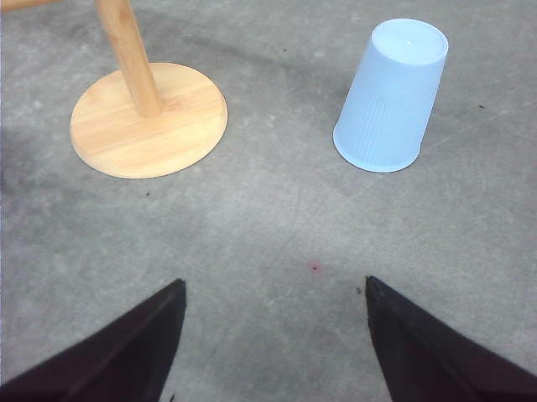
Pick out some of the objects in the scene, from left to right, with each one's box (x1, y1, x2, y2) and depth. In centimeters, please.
wooden mug rack: [70, 0, 227, 178]; 36.3 cm
light blue plastic cup: [333, 18, 448, 173]; 31.1 cm

